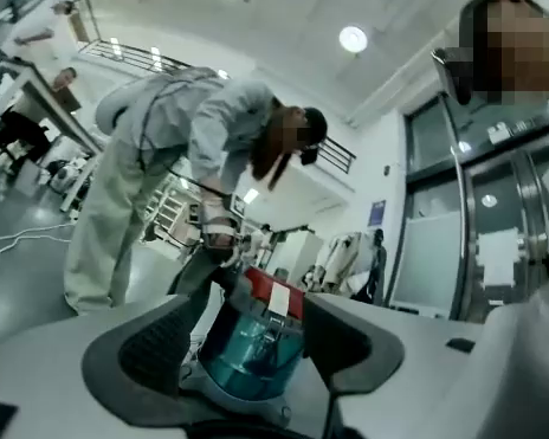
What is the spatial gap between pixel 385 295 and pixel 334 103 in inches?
183.44

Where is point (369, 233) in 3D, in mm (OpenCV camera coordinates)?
(1329, 207, 2405)

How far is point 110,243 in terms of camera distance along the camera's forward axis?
45.5cm

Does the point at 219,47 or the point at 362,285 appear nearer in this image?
the point at 362,285

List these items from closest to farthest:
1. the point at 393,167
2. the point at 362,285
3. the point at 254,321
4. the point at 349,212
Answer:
the point at 254,321 < the point at 362,285 < the point at 393,167 < the point at 349,212

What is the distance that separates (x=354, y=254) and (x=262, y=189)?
3269mm

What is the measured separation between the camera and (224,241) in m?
0.437

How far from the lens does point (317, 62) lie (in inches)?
155.56

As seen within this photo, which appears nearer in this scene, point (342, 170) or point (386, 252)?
point (386, 252)

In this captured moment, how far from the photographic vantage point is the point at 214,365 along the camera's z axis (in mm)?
414

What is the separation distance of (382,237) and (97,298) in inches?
111.38

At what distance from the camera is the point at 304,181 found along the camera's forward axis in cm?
370.9

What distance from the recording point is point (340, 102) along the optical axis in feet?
14.291

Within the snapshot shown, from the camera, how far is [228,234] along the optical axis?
0.441 metres

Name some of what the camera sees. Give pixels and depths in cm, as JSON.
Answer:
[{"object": "vacuum", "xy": [251, 344], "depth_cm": 41.1}]

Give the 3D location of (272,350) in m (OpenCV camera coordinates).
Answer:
(0.004, 0.339, 0.411)

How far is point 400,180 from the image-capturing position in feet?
9.202

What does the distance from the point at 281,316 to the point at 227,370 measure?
213mm
